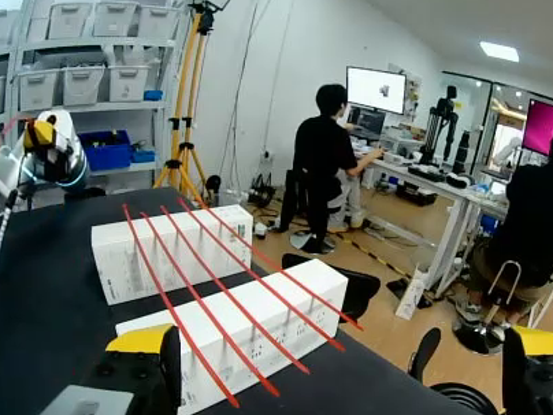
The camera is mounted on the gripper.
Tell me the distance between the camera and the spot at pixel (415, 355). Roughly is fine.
0.6 m
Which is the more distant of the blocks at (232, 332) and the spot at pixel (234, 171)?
the spot at pixel (234, 171)
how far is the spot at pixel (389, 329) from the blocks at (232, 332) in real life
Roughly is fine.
1.5 m
